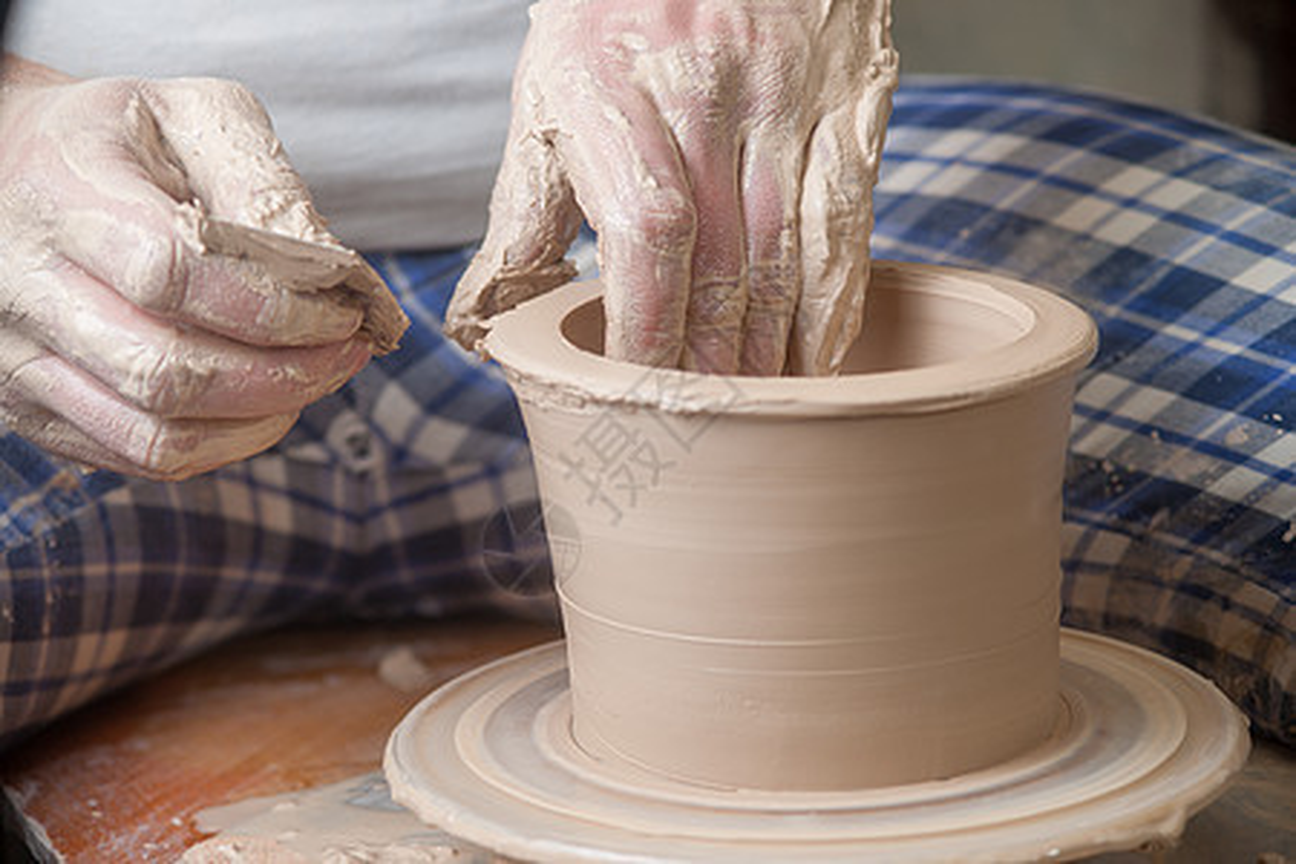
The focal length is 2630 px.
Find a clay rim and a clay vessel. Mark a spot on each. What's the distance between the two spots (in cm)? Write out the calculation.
Clay rim: pixel (802, 396), depth ≈ 70.5 cm
Clay vessel: pixel (810, 540), depth ≈ 72.1 cm
Gap in the image plane ≈ 3.9 cm
Depth gap = 72.1 - 70.5 = 1.6 cm
Straight-line distance = √(gap in the image plane² + depth gap²) = √(3.9² + 1.6²) = 4.2 cm
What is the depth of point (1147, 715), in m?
0.78
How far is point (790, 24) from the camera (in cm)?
82.0
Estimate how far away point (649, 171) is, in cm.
77.4
